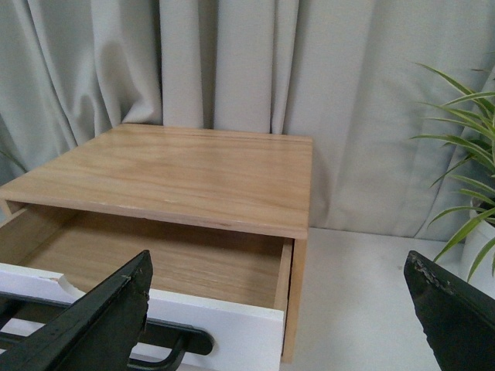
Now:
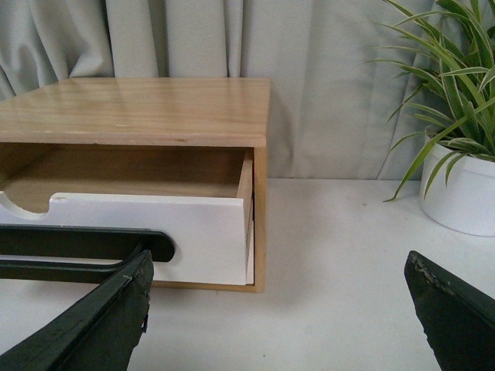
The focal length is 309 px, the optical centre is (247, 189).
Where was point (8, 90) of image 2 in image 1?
[67, 131]
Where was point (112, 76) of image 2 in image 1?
[161, 124]
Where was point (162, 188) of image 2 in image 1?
[201, 254]
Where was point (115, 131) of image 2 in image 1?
[164, 208]
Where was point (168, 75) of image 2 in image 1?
[212, 126]
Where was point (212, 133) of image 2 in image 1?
[255, 220]
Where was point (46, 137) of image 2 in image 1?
[101, 208]
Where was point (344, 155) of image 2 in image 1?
[381, 212]
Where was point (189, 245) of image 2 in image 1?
[227, 345]
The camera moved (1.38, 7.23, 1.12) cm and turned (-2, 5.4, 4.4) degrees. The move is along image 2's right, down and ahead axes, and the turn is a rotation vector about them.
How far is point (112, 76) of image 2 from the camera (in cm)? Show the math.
Same point in image 1: (161, 124)
Lens distortion: small
Without the rotation = (161, 124) rotated by (2, -5.4, -4.4) degrees = (122, 119)
Shift in y = 119 − 76 = 43 px
Pixels from centre = 119 − 189 = -70 px
Depth = (focal length × move down − pixels from centre × move ahead) / shift = (309 × 7.23 − (-70) × 1.12) / 43 = (2234.07 − (-78.4)) / 43 = 2312.47 / 43 = 53.8 cm
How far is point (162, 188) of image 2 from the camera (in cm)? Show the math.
Same point in image 1: (201, 254)
Lens distortion: small
Without the rotation = (201, 254) rotated by (2, -5.4, -4.4) degrees = (176, 248)
Shift in y = 248 − 188 = 60 px
Pixels from centre = 248 − 189 = 59 px
Depth = (focal length × move down − pixels from centre × move ahead) / shift = (309 × 7.23 − 59 × 1.12) / 60 = (2234.07 − 66.08) / 60 = 2167.99 / 60 = 36.1 cm
